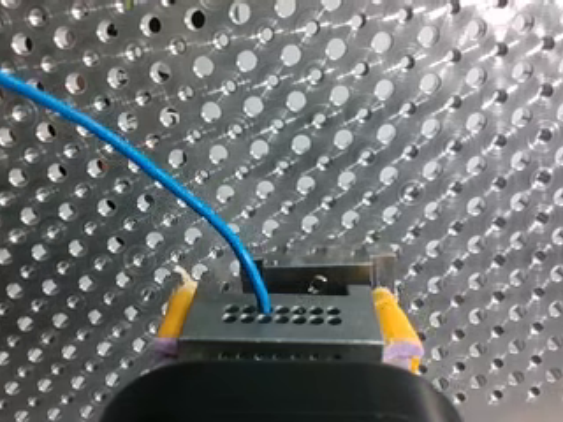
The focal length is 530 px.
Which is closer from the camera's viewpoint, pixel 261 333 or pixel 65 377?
pixel 261 333

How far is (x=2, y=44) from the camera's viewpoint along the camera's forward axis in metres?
0.243

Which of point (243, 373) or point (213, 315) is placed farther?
point (213, 315)

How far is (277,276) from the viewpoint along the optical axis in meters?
0.137

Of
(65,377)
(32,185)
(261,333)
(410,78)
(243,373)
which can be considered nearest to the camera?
(243,373)

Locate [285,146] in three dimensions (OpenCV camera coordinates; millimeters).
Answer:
(2, -31, 252)

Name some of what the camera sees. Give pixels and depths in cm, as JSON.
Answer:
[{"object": "dark connector", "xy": [280, 319], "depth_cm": 11.6}]

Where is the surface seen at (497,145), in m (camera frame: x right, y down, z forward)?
(0.100, -0.031, 0.250)

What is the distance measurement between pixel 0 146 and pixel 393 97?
188 millimetres

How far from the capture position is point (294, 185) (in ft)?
0.847

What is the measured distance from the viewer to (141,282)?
0.277m

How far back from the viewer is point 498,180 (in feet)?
0.845

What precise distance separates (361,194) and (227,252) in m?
0.074

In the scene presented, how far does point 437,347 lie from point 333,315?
0.623 ft

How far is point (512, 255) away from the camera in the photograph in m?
0.265

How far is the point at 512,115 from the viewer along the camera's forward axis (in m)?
0.245

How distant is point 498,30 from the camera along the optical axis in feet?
0.766

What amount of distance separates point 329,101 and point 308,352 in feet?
0.527
